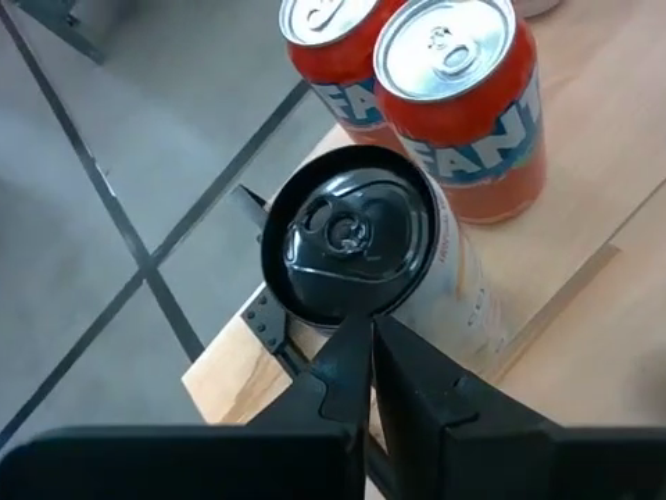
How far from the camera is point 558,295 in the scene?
0.795ft

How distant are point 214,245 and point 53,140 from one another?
4.885 ft

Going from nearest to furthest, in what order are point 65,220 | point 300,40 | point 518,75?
point 518,75 < point 300,40 < point 65,220

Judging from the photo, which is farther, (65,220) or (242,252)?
(65,220)

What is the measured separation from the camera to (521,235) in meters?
0.255

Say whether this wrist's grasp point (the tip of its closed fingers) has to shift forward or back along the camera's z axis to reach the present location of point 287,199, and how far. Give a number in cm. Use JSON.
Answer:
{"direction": "forward", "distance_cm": 2.5}

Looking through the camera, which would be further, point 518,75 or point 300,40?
point 300,40

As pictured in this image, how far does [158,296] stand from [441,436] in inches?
73.30

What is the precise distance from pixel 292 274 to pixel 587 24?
0.868ft

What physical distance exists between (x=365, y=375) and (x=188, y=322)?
1705 millimetres

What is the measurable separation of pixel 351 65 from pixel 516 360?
278 millimetres

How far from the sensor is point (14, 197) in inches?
99.18

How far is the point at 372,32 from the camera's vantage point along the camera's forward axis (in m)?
0.197

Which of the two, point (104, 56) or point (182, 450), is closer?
point (182, 450)

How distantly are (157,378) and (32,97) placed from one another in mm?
2175

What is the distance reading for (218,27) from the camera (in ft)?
6.918

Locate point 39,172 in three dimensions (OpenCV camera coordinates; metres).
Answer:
(-1.631, -0.428, 2.469)

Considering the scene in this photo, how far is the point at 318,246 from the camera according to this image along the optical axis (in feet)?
0.420

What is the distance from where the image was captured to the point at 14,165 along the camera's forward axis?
8.605ft

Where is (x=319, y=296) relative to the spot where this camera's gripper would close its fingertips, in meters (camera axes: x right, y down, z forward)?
(-0.013, -0.007, 0.016)

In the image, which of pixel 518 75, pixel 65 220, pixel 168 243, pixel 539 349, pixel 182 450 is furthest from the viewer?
pixel 65 220

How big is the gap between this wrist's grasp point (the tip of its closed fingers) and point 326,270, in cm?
2.5

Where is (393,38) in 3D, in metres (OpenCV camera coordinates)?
(0.024, -0.085, 0.182)

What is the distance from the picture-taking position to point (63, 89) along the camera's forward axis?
2.620 m

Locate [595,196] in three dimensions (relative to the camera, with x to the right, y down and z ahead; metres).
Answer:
(0.143, -0.029, 0.244)

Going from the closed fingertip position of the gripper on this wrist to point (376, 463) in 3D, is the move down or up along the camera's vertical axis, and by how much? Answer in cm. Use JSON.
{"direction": "down", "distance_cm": 15.7}

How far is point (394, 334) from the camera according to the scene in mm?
92
